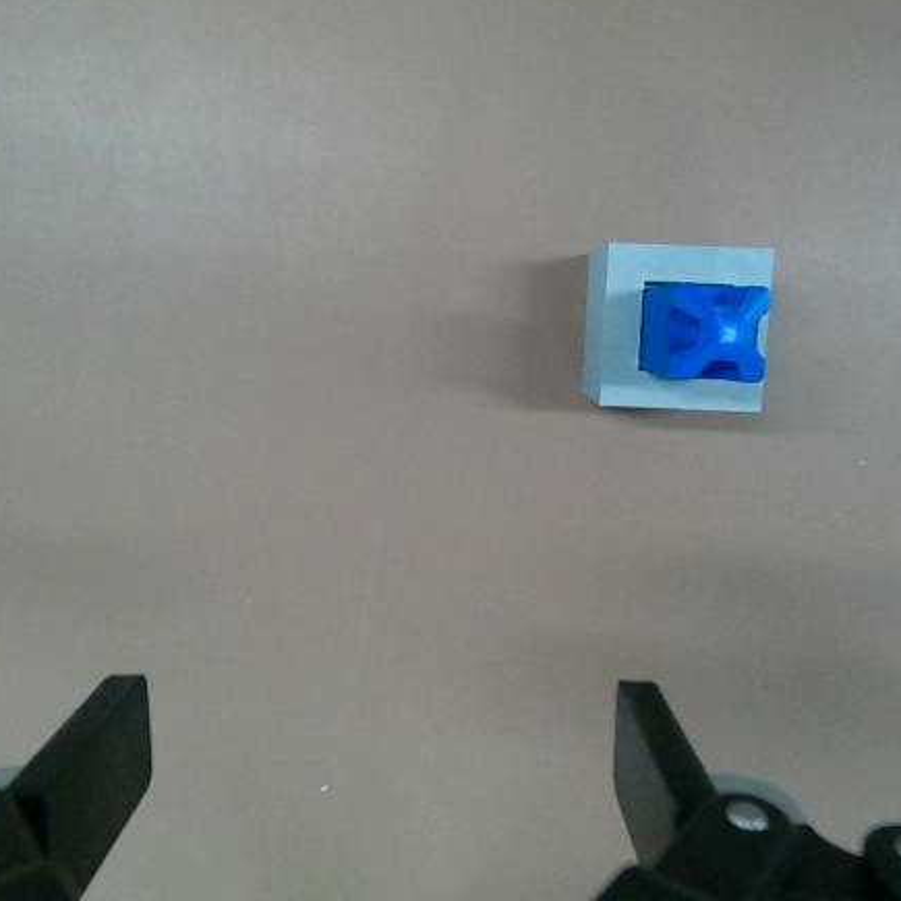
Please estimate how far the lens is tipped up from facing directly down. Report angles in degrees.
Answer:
approx. 9 degrees
